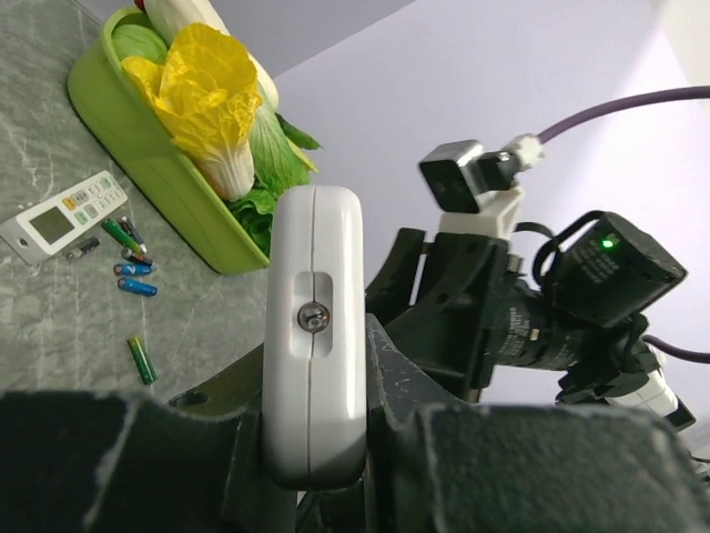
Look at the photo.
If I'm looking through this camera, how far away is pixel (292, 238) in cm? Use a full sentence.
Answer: Measured from the camera, pixel (292, 238) is 7.7 cm away.
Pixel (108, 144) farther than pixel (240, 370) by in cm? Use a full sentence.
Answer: Seen from the camera, pixel (108, 144) lies further off than pixel (240, 370) by about 38.4 cm.
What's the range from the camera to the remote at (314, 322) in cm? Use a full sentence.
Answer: Along the camera's viewing axis, the remote at (314, 322) is 7.2 cm out.
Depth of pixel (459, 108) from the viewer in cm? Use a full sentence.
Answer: The z-distance from the camera to pixel (459, 108) is 85.2 cm.
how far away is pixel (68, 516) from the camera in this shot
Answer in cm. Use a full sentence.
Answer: The estimated depth of pixel (68, 516) from the camera is 2.9 cm.
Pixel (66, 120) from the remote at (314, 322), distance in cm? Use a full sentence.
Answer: The direct distance between pixel (66, 120) and the remote at (314, 322) works out to 49.3 cm.
